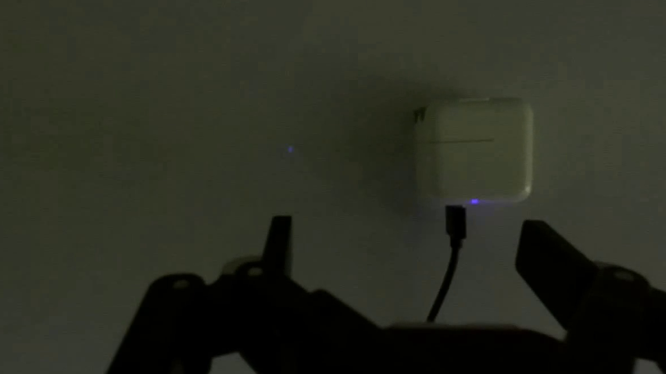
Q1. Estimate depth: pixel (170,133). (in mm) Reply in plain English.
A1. Looking through the camera, pixel (170,133) is about 209 millimeters away.

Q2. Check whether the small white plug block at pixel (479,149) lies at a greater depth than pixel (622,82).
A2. no

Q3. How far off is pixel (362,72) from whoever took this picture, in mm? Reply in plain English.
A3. From the lens, pixel (362,72) is about 210 millimeters away.

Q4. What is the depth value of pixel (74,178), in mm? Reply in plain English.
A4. From the lens, pixel (74,178) is about 209 millimeters away.

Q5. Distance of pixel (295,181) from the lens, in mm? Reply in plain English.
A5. The camera is separated from pixel (295,181) by 213 millimeters.

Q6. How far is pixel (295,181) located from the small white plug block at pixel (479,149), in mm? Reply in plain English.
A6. The straight-line distance between pixel (295,181) and the small white plug block at pixel (479,149) is 90 millimeters.

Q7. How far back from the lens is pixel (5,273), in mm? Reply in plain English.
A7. From the lens, pixel (5,273) is about 211 millimeters away.

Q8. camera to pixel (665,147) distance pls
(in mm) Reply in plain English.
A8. Pixel (665,147) has a depth from the camera of 218 millimeters.

